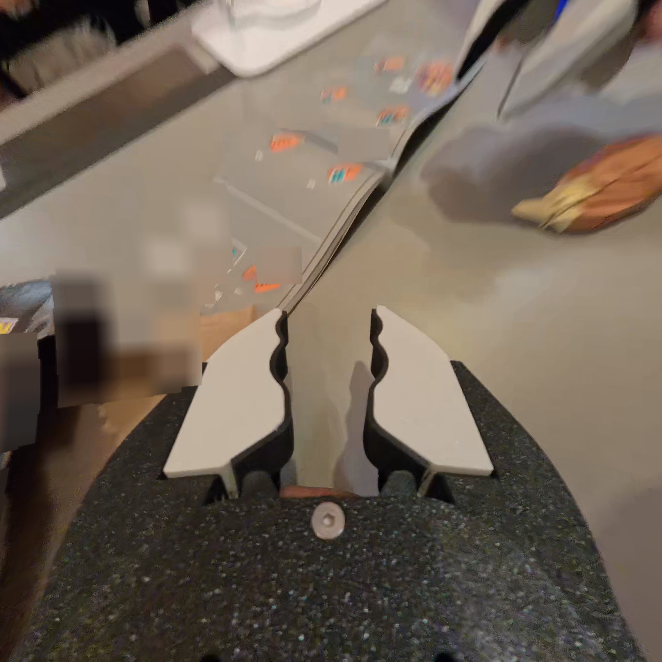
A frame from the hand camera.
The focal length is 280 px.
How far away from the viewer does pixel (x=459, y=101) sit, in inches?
approx. 10 in
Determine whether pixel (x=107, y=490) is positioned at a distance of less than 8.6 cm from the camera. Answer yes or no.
yes
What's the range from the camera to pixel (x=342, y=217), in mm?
approx. 208 mm
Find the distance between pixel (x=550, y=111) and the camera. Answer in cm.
approx. 24 cm
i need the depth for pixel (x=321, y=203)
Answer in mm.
approx. 214 mm
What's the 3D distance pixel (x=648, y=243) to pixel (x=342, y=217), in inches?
approx. 8 in
